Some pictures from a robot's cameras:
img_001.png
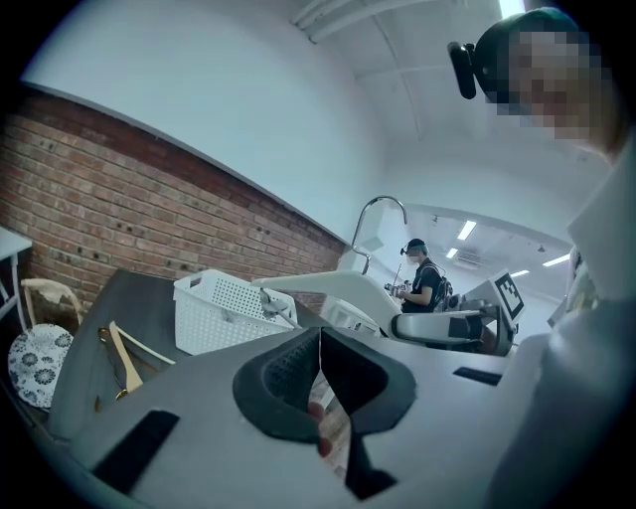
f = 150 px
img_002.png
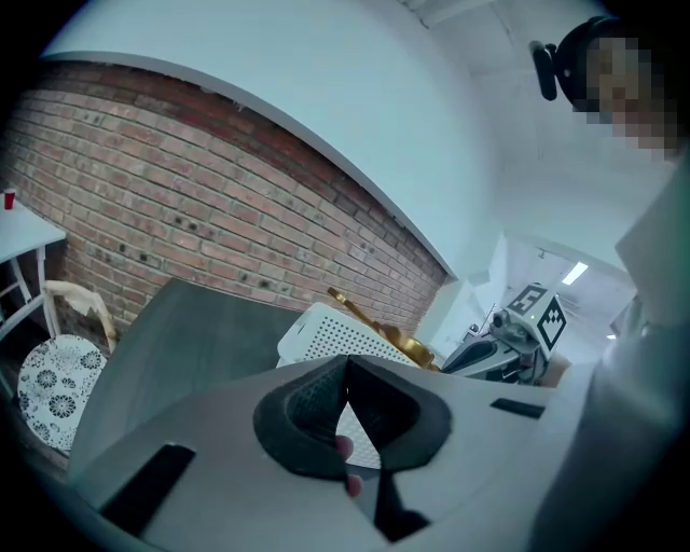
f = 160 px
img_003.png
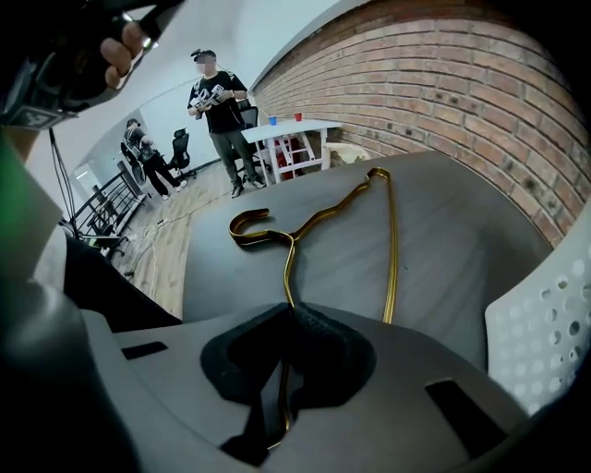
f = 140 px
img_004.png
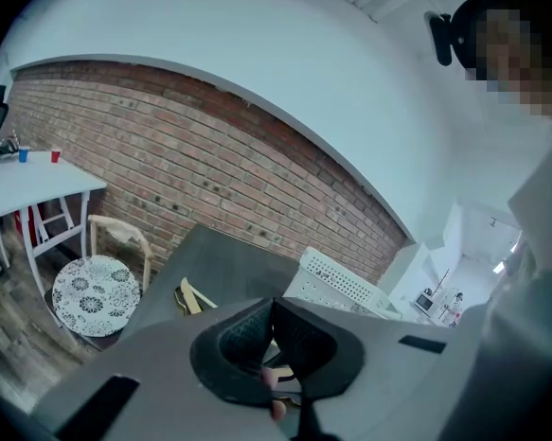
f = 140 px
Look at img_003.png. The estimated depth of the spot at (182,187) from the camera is 2.491 meters.
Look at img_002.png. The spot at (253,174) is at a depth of 0.495 meters.
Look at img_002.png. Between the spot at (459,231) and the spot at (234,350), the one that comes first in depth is the spot at (234,350).
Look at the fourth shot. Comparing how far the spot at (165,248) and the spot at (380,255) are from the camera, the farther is the spot at (380,255).
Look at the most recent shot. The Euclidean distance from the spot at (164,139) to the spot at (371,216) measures 1.461 meters.
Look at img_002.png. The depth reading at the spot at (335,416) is 0.083 meters.
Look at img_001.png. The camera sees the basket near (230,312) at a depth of 0.327 meters.
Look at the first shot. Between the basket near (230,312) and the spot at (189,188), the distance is 0.735 meters.
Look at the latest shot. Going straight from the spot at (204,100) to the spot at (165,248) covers 0.835 meters.
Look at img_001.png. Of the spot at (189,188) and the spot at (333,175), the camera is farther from the spot at (333,175).
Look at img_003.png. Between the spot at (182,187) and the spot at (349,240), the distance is 3.542 meters.
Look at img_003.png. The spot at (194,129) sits 2.369 meters from the camera.
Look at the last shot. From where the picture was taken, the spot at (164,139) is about 0.553 meters away.
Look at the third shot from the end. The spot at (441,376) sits 0.066 meters from the camera.
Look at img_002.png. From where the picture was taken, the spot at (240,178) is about 0.477 meters away.
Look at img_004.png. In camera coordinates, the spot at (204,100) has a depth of 0.551 meters.
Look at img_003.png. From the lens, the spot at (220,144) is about 1.316 meters away.
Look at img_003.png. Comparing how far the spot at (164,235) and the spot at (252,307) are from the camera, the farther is the spot at (164,235).
